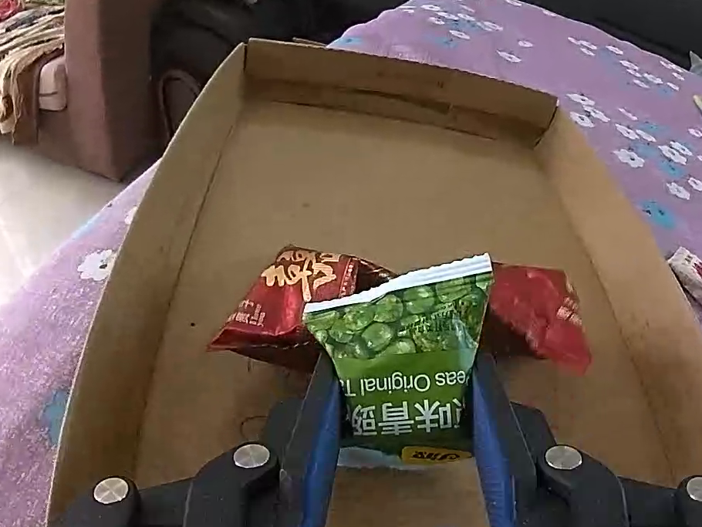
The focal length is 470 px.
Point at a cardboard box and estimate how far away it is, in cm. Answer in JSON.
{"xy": [399, 164], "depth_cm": 25.2}
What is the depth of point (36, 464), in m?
0.10
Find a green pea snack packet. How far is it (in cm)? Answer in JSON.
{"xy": [399, 342], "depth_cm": 11.1}
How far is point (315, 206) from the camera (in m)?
0.21
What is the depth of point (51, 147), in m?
1.21
